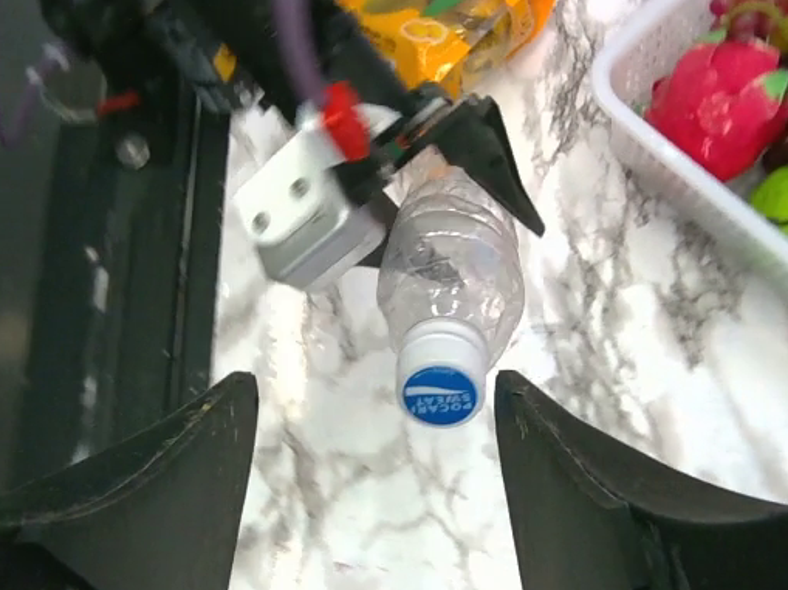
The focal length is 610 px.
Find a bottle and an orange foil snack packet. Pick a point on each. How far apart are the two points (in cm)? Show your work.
Bottle: at (451, 291), depth ≈ 22.0 cm
Orange foil snack packet: at (459, 0), depth ≈ 46.5 cm
Difference in the image plane ≈ 23.1 cm
Depth difference = 46.5 − 22.0 = 24.5 cm
Straight-line distance = √(difference in the image plane² + depth difference²) = √(23.1² + 24.5²) = 33.7 cm
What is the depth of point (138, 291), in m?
0.517
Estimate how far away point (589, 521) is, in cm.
7.5
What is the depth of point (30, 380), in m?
0.500
